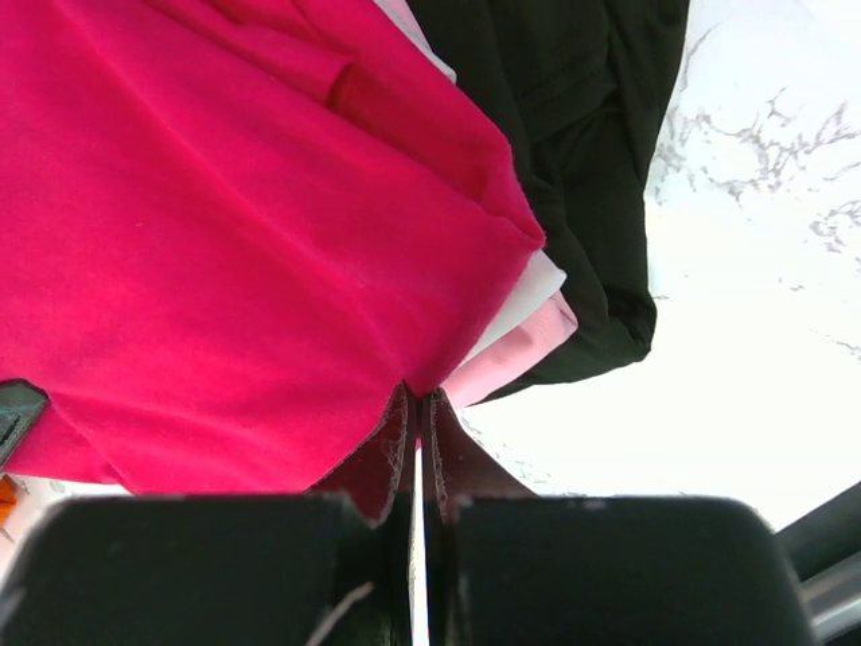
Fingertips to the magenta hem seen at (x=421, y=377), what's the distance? about 0.7 cm
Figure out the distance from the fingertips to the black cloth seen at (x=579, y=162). about 10.7 cm
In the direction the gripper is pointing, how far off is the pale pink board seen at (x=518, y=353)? about 2.1 cm
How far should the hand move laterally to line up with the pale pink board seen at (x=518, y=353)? 3.1 cm to the right
